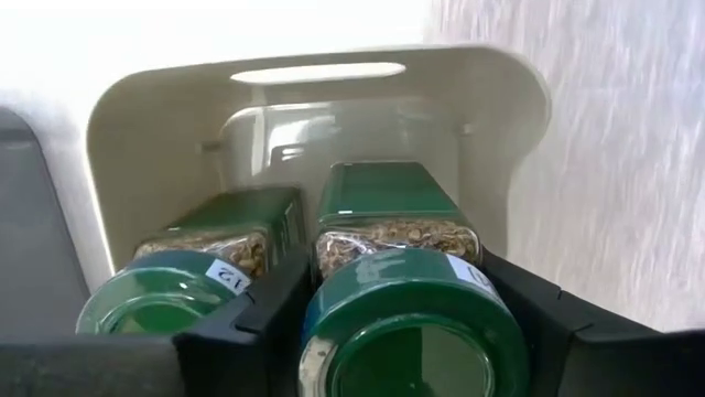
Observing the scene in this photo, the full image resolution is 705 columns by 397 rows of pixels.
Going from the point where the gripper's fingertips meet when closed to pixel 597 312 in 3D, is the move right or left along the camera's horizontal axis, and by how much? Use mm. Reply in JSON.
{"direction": "right", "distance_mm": 34}

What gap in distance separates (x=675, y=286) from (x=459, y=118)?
0.154 metres

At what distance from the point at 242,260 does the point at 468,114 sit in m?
0.128

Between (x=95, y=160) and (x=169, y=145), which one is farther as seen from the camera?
(x=169, y=145)

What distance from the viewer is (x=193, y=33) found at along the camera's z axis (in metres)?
0.166

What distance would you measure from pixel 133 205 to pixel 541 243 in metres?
0.188

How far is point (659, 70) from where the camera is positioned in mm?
169

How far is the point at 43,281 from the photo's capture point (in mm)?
172

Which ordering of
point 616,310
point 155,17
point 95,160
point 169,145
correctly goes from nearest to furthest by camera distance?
1. point 95,160
2. point 169,145
3. point 155,17
4. point 616,310

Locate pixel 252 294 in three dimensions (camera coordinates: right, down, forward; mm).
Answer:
(-21, 19, 72)

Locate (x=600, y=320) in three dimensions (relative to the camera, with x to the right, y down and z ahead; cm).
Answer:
(4.3, 2.1, 6.2)

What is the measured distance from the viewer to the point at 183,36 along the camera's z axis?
0.167 m

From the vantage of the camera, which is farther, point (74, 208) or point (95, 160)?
point (74, 208)

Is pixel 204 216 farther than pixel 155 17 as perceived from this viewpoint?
No

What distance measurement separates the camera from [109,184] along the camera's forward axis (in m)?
0.108

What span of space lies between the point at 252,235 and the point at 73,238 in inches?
5.95

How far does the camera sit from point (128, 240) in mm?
113

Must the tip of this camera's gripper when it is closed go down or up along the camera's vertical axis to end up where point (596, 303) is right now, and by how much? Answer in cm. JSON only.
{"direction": "down", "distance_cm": 3.8}

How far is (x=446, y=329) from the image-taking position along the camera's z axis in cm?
6.6

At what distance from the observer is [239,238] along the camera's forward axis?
0.100m

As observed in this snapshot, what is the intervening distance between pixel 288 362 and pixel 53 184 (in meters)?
0.187

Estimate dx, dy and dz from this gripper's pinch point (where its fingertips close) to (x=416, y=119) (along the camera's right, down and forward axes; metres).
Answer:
(0.020, -0.059, 0.064)

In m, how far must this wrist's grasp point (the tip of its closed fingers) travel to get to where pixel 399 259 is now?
0.036

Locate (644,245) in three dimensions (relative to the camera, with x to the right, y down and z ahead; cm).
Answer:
(15.5, 2.3, 18.9)

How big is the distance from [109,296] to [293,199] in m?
0.089

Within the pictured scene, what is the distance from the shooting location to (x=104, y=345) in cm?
3.5

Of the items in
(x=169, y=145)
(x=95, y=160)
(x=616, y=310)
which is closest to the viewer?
(x=95, y=160)
